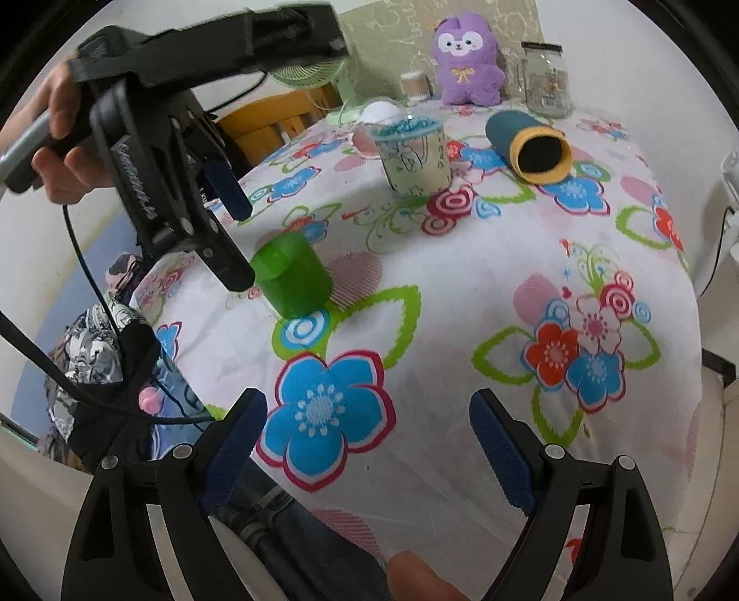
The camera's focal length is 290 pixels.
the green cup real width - 0.05 m.
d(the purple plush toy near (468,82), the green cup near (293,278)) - 0.51 m.
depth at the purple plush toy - 0.37 m.
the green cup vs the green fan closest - The green cup.
